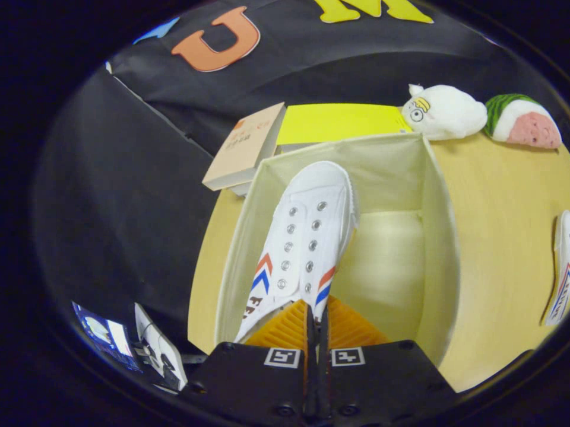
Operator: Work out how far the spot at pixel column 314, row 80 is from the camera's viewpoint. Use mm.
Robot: That's 435 millimeters.
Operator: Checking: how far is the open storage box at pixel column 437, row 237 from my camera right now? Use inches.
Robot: About 5.5 inches.
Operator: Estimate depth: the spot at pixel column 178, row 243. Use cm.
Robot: Roughly 71.5 centimeters from the viewpoint.
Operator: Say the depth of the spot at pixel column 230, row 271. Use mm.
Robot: I'd say 169 millimeters.
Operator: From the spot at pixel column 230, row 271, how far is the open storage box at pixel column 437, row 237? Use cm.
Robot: 20.4 centimeters
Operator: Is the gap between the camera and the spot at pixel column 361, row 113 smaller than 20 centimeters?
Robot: No
